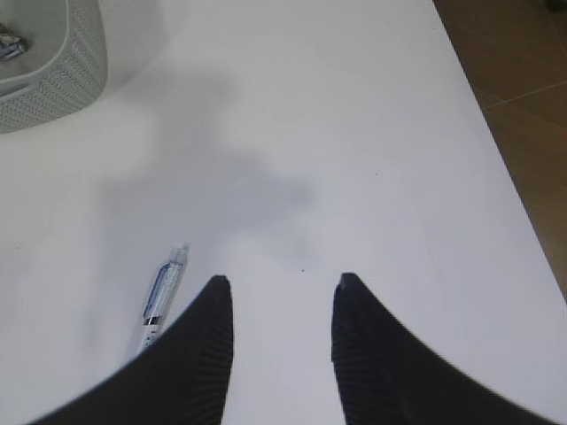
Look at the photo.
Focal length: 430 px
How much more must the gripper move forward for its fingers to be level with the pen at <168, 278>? 19.1cm
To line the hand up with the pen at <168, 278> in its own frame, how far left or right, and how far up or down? Left by 8.6cm, down by 12.9cm
